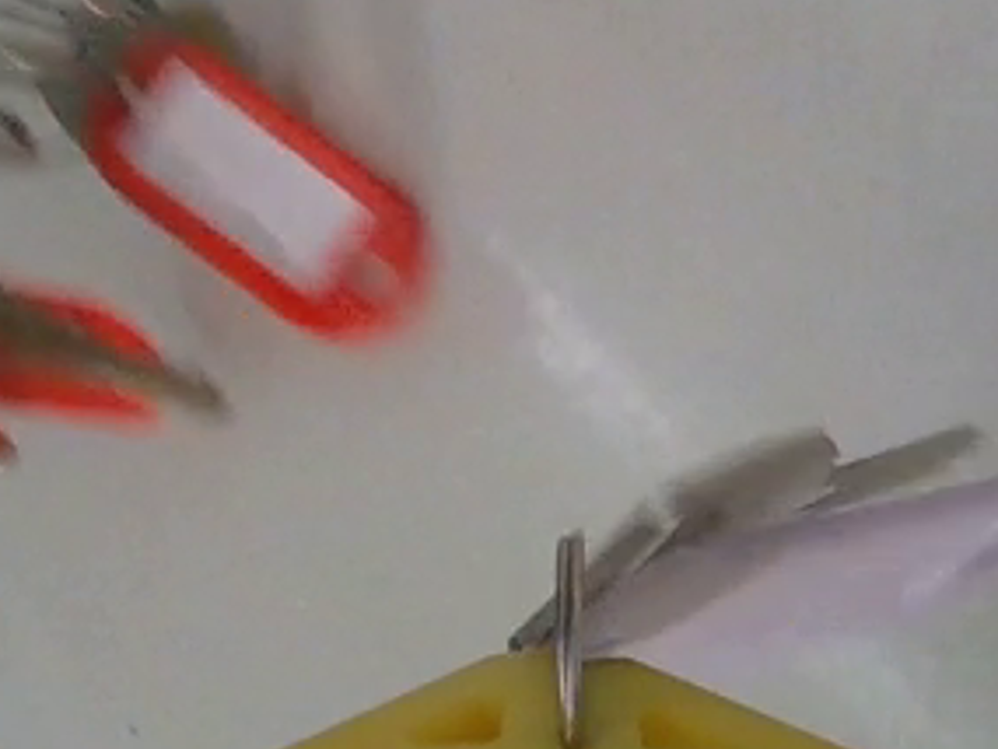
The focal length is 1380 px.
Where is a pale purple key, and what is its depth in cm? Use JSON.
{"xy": [845, 554], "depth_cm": 14.3}
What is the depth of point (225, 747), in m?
0.200
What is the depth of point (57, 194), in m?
0.211
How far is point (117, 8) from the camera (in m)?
0.192
